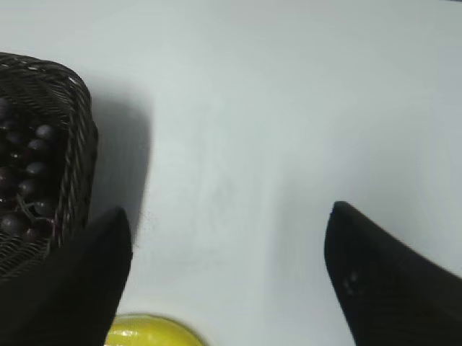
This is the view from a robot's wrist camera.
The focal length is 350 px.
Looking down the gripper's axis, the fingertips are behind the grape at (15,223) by 6.9 inches.
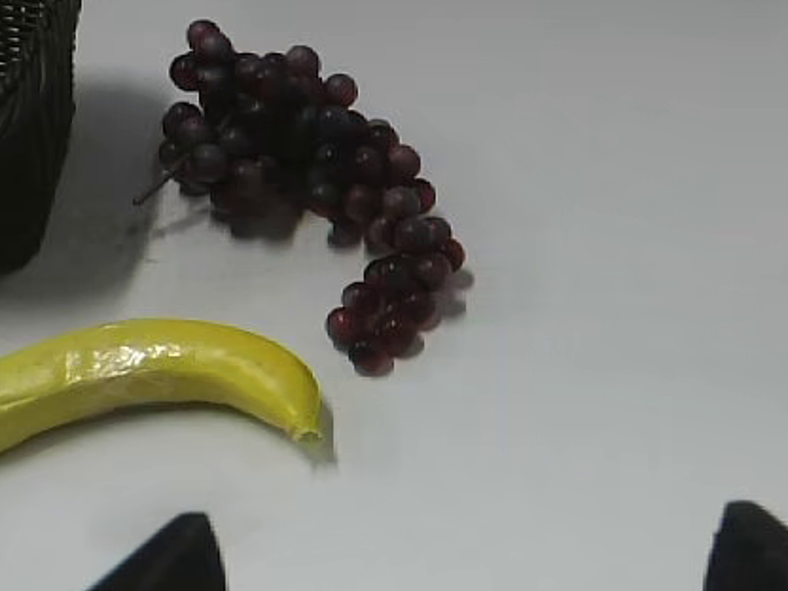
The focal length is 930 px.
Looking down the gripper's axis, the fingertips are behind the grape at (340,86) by 16.0 inches.
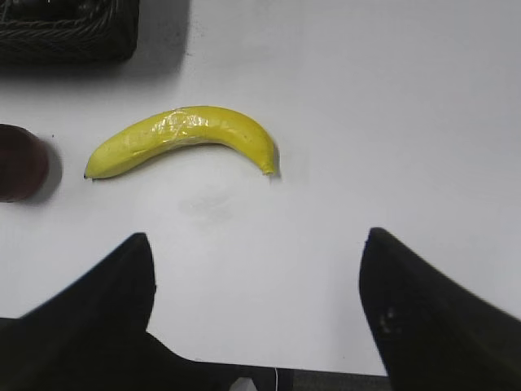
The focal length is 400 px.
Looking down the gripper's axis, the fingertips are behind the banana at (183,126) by 10.1 inches.
